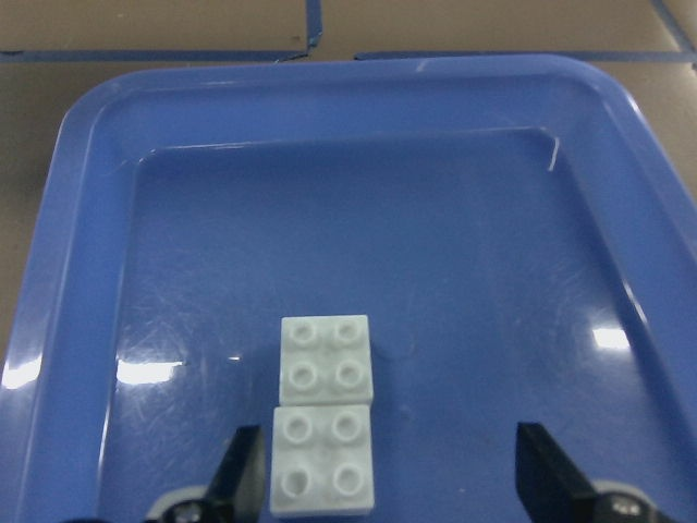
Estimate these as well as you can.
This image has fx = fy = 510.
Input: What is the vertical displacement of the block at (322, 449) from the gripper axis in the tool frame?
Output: 4 mm down
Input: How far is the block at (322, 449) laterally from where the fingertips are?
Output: 21 mm to the left
